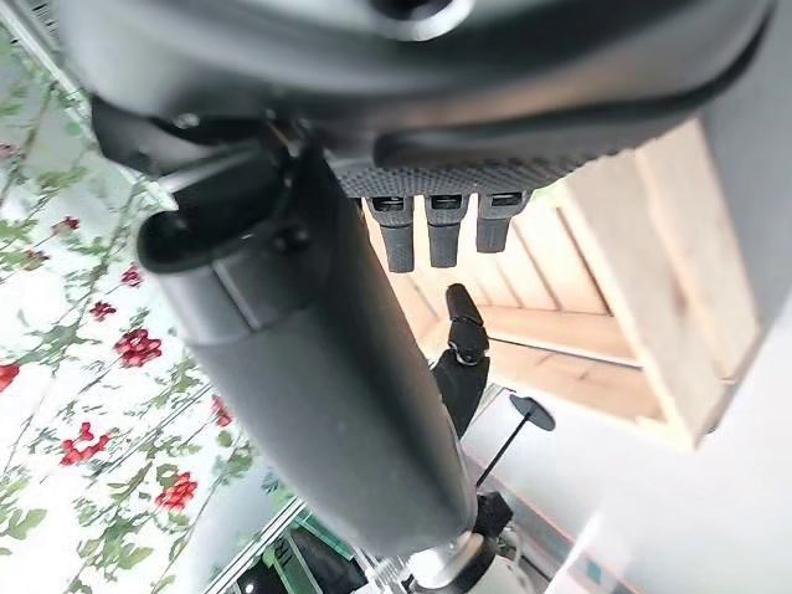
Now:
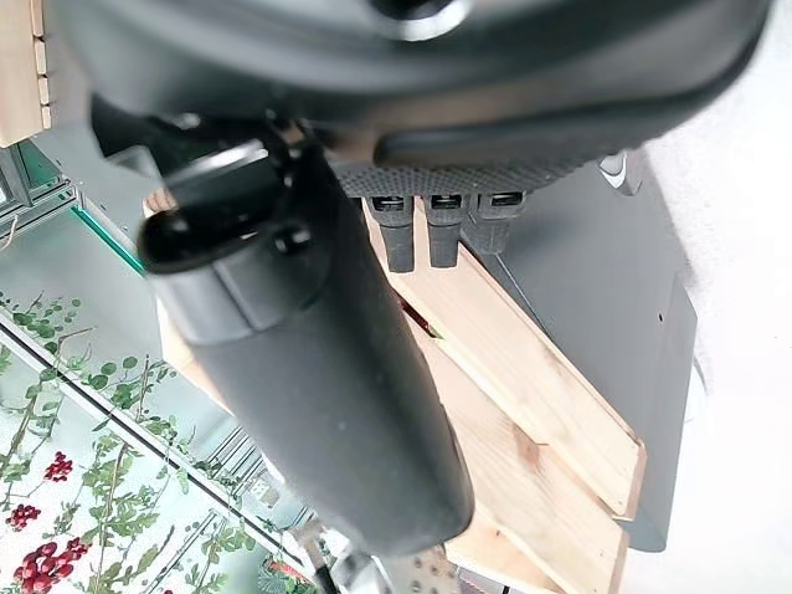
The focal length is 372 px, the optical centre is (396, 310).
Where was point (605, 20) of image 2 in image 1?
on the gripper
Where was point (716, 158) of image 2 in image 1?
out of view
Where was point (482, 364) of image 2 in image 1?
[649, 213]
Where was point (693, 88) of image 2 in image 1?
on the gripper
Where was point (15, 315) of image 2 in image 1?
hidden
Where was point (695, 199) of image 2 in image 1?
out of view
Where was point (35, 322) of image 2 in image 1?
hidden
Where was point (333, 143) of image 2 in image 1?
on the gripper
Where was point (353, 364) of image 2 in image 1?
on the gripper
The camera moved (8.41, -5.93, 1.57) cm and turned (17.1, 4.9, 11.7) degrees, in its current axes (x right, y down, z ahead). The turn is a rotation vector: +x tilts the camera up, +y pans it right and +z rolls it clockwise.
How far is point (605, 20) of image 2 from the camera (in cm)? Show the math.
Match in image 1: it moves with the camera, so can't triangulate
Depth by eye ≈ 4.2 cm
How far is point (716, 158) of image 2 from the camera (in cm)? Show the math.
Match in image 1: out of view, so can't triangulate
Depth by eye ≈ 48.0 cm
